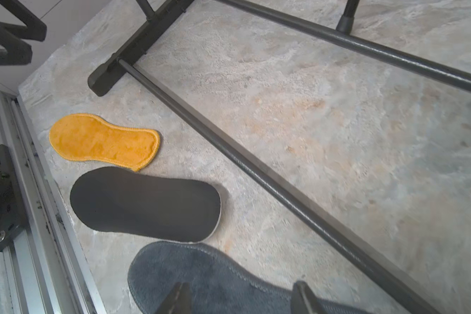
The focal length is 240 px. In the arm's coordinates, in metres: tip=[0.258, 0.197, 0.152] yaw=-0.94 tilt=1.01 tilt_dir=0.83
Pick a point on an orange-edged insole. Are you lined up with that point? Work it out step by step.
Orange-edged insole: at (84, 137)
Going straight down, the gripper lands at: (286, 297)
Offset right in the image ≈ -0.304 m
Offset up in the image ≈ 0.209 m
Image right, in the arm's axes = (cos(yaw), sin(yaw)) = (cos(-0.94), sin(-0.94)) = (0.590, -0.808)
Image up, in the arm's axes = (-sin(yaw), cos(yaw)) = (0.808, 0.590)
Move = offset right × image right + offset up × image up = -0.304 × (0.590, -0.808) + 0.209 × (0.808, 0.590) = (-0.010, 0.369) m
Goal = tip + move = (0.258, 0.197) + (-0.010, 0.369) = (0.248, 0.566) m
Distance to move = √((-0.010)² + 0.369²) = 0.369 m
Lined up (within 0.02 m)? 0.369 ≥ 0.02, so no
